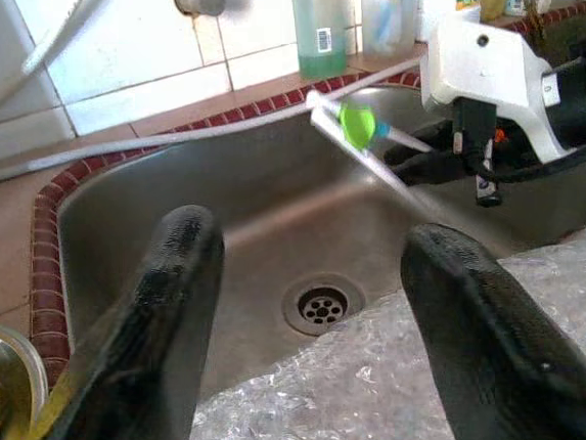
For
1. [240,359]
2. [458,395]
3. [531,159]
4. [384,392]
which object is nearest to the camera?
[458,395]

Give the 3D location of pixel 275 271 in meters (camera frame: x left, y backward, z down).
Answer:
(0.020, -0.483, 0.061)

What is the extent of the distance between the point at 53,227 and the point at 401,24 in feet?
1.493

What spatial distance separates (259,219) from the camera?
1.691ft

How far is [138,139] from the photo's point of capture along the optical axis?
415 mm

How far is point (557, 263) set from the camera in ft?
0.532

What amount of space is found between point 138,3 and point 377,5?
284 mm

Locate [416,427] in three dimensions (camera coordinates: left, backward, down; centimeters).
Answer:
(-3.7, -12.2, 6.2)

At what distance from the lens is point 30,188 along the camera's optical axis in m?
0.367

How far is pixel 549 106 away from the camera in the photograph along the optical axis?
0.709ft

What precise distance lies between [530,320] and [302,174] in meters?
0.463

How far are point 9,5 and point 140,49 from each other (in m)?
0.121

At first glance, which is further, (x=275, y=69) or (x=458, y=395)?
(x=275, y=69)

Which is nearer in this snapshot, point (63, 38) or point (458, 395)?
point (458, 395)

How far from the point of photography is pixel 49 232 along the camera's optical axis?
12.35 inches

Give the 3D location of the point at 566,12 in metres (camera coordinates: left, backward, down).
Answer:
(-0.429, -0.652, -0.326)

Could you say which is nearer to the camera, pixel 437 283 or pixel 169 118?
pixel 437 283

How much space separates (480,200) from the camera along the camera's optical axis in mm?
235

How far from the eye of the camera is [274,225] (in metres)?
0.524

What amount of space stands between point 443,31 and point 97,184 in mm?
327

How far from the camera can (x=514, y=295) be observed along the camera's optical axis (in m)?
0.069

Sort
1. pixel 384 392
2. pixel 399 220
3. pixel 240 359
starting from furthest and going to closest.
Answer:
pixel 399 220 → pixel 240 359 → pixel 384 392

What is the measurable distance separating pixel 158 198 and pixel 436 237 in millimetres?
386
